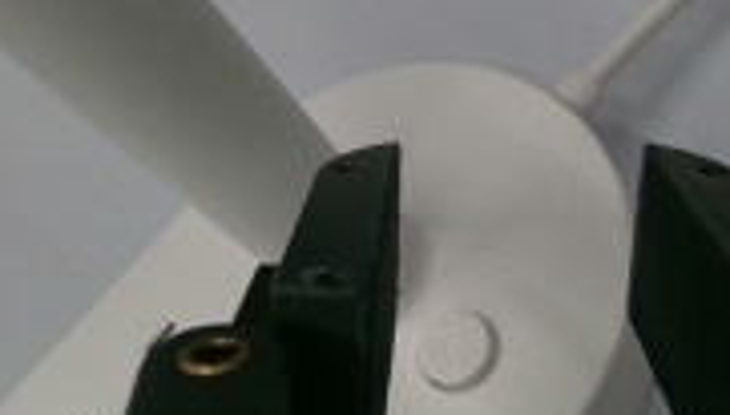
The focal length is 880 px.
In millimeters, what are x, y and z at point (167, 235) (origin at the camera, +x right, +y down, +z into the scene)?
(-43, 6, 197)

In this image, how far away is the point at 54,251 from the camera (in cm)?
25.5

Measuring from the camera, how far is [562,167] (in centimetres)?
16.2

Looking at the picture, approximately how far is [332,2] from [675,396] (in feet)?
0.614

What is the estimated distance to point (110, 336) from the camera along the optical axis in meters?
0.190

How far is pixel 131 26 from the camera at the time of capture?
9.9 cm

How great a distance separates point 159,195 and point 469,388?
0.128m

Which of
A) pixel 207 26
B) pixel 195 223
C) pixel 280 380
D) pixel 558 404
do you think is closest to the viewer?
pixel 280 380

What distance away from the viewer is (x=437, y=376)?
15.1 centimetres

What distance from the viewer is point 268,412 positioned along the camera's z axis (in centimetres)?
6.4

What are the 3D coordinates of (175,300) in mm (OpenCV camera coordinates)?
(-39, 19, 187)

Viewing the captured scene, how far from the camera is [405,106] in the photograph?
0.185 metres

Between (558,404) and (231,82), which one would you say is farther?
(558,404)

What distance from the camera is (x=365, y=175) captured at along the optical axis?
103 millimetres

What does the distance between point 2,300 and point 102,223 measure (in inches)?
1.39

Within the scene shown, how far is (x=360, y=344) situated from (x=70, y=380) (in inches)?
5.23

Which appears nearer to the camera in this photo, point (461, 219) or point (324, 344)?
point (324, 344)

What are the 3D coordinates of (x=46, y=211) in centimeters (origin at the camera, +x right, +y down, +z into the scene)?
(-9.3, 0.1, 26.4)

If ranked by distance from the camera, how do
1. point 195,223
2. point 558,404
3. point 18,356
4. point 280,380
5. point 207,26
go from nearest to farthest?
point 280,380
point 207,26
point 558,404
point 195,223
point 18,356

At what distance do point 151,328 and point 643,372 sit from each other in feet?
0.323

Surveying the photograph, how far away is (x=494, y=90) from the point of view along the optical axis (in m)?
0.177

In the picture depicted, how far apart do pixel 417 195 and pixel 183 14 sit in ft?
0.258

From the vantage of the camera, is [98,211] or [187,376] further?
[98,211]
